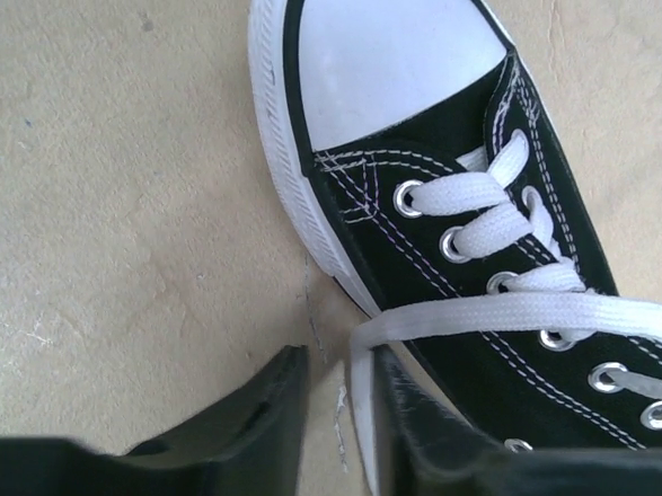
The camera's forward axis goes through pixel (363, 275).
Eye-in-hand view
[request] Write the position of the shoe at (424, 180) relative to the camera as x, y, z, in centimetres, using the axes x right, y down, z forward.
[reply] (1.6, -2.4, 12.4)
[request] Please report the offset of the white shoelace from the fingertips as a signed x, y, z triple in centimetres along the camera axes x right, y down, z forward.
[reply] (5.1, -1.9, -3.1)
